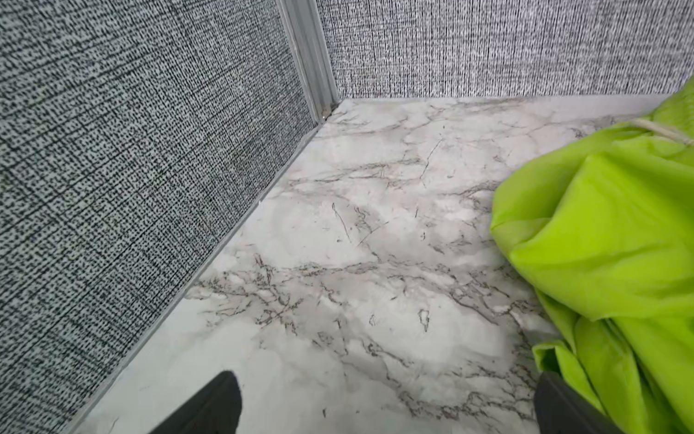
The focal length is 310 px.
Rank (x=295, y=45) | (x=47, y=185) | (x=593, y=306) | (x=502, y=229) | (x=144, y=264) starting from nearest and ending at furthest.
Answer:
(x=593, y=306) < (x=502, y=229) < (x=47, y=185) < (x=144, y=264) < (x=295, y=45)

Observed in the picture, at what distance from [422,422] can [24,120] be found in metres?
0.332

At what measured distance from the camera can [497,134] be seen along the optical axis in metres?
0.350

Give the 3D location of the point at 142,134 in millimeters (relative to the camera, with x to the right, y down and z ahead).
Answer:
(-193, -74, 321)

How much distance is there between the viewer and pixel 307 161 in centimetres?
40.1

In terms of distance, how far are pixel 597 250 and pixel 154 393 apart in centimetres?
29.9

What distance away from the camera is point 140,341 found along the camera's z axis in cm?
33.6

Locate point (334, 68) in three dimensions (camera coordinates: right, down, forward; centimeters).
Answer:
(-1.8, -24.1, 54.0)

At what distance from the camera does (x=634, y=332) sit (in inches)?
5.06

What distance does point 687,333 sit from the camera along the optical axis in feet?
0.430

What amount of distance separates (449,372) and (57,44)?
362 millimetres

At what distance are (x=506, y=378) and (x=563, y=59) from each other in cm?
42.0

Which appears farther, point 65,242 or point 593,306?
point 65,242

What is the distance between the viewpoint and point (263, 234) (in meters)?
0.322

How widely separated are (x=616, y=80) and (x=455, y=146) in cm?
26.0

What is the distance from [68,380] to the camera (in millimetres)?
287

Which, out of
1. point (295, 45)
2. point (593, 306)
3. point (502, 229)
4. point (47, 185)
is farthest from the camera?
point (295, 45)

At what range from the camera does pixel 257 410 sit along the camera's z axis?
0.205 metres

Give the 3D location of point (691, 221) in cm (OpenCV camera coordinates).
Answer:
(18.4, 0.2, 14.3)

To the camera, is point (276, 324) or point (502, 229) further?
point (276, 324)

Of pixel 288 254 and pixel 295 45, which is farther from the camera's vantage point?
pixel 295 45

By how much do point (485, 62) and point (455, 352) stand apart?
0.407m

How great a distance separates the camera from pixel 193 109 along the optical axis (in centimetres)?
36.6
